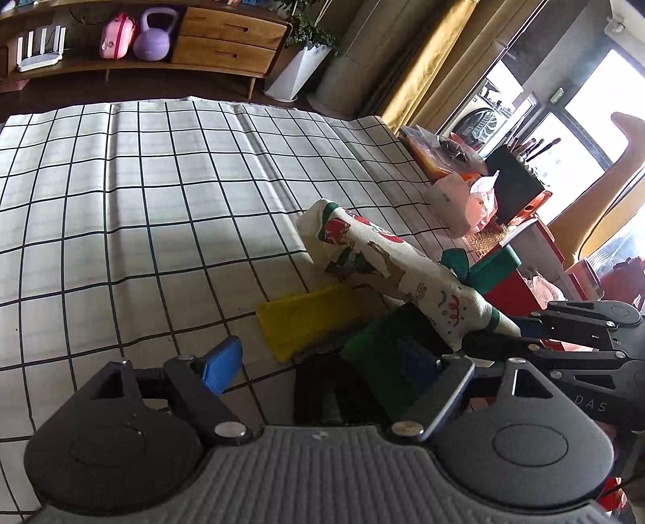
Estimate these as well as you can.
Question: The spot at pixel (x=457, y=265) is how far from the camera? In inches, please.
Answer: 6.9 in.

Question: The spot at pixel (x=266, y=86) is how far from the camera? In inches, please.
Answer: 54.9 in.

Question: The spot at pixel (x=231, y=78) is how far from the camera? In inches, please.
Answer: 52.8 in.

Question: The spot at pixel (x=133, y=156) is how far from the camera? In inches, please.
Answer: 9.2 in.

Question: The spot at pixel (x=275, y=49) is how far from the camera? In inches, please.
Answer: 44.8 in.

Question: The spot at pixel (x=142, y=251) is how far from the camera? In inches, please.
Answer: 7.6 in.

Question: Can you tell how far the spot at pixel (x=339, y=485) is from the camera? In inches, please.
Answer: 1.6 in.

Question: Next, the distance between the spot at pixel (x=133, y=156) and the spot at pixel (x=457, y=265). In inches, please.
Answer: 11.4 in.

